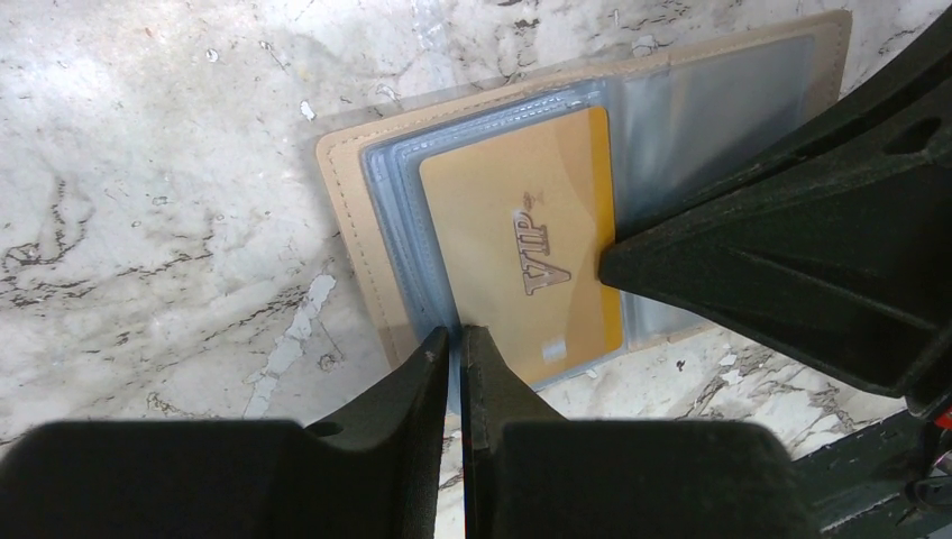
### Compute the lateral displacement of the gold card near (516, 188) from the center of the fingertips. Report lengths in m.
Right by 0.018 m.

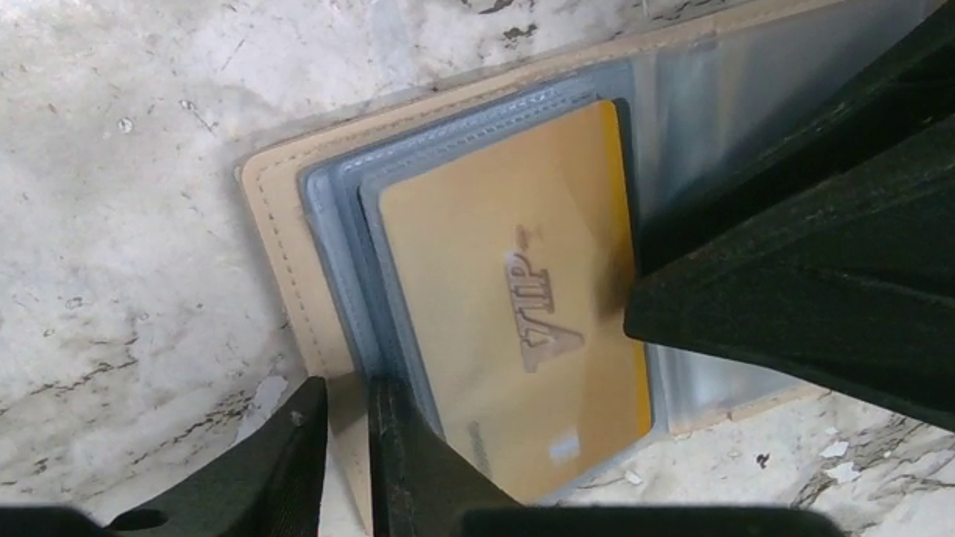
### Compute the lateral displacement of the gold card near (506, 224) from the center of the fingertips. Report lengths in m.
Right by 0.033 m.

